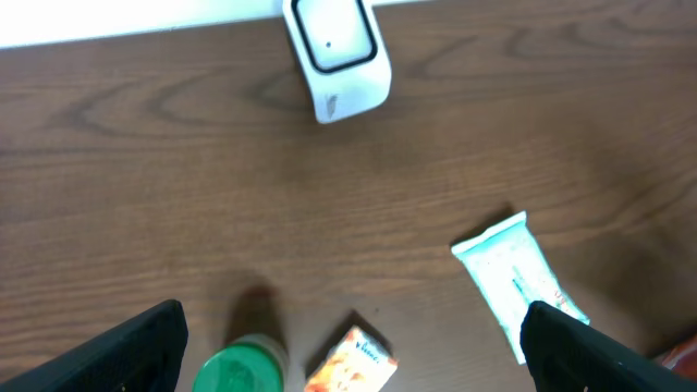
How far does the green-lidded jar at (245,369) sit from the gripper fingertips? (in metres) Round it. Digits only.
0.21
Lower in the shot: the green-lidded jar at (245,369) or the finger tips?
the green-lidded jar at (245,369)
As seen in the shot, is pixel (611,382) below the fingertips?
yes
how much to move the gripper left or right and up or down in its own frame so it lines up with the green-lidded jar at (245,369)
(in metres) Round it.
0.08 left and 0.16 down
